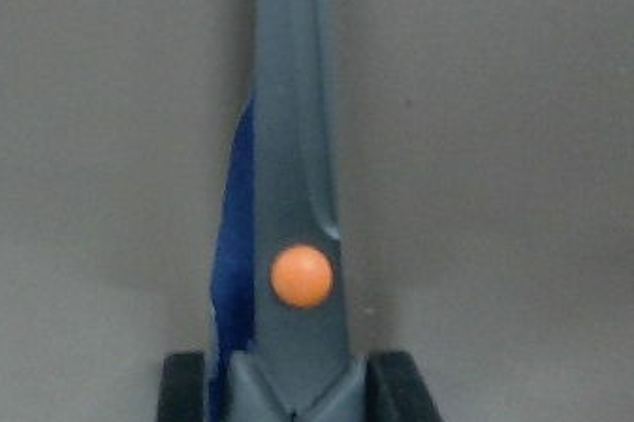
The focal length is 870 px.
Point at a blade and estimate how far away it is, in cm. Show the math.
Position in the image: (300, 343)
Edge pixels: (254, 90), (328, 88)
Size in pixels = √((328 − 254)² + (90 − 88)²) = 74 px
Physical size ≈ 1.2 cm
Distance = focal length × physical size ÷ size in pixels = 870 × 1.2 ÷ 74 = 14.1 cm
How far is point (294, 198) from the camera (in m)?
0.14
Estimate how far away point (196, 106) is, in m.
0.15
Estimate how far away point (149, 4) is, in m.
0.15
